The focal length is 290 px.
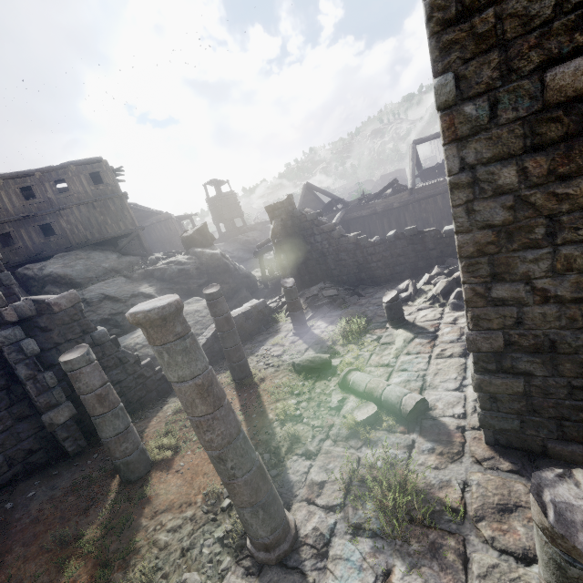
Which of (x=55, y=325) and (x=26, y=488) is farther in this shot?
(x=55, y=325)

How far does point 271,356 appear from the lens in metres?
10.7

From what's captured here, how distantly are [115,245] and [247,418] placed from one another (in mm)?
23881

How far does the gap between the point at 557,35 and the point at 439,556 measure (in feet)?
18.9

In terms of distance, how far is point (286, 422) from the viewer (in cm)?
674

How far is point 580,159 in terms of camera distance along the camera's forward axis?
2.94 metres

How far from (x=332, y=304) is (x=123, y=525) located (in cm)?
1034

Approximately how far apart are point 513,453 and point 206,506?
517 cm

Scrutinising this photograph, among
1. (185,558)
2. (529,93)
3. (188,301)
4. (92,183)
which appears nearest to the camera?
(529,93)

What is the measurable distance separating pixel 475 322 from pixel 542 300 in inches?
30.9

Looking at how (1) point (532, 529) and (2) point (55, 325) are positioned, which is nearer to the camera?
(1) point (532, 529)

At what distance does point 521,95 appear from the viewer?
9.71 feet

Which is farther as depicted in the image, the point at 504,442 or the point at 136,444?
the point at 136,444

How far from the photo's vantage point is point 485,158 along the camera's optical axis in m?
3.30

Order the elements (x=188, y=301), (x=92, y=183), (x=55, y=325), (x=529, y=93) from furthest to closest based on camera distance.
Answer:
(x=92, y=183) > (x=188, y=301) > (x=55, y=325) > (x=529, y=93)

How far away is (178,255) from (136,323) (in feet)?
71.9

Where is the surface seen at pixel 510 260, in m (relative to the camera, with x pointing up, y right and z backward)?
(0.37, 2.69, -3.58)

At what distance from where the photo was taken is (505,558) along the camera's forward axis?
341 cm

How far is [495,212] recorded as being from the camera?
3457mm

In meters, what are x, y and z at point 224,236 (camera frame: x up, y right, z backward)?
(7.54, -9.16, -39.88)

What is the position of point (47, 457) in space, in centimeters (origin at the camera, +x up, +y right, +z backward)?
(-395, -580, -693)

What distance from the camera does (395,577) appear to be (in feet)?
11.6

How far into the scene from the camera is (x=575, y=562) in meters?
1.81
